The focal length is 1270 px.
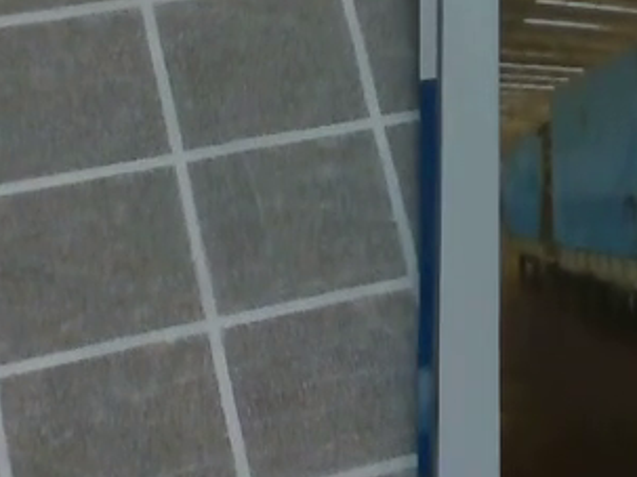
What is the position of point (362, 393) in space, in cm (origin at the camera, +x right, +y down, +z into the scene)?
(1.1, 3.8, 31.0)

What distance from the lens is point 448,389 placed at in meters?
0.30

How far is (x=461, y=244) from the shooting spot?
31.3cm

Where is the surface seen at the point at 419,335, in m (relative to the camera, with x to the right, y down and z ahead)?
(0.025, 0.024, 0.312)

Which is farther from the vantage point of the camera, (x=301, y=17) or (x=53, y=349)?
(x=301, y=17)

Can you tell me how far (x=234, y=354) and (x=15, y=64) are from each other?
0.299ft

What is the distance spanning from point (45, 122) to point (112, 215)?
0.03 metres

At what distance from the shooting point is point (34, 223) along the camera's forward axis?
31.0cm

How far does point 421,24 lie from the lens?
0.33 m

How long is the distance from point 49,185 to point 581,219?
13.1 cm

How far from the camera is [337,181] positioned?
0.32 metres

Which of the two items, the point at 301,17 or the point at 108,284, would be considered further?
the point at 301,17

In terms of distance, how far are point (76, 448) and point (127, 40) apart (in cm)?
10.3

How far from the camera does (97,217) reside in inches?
12.33

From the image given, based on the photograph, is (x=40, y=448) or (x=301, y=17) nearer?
(x=40, y=448)

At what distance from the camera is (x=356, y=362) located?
0.31 metres

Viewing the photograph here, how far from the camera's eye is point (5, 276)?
306 millimetres

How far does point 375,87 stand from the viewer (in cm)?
33.3

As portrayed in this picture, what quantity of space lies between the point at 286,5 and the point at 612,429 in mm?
138

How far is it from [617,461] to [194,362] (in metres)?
0.10

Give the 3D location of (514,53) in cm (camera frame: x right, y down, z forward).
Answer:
(5.0, -4.8, 32.4)
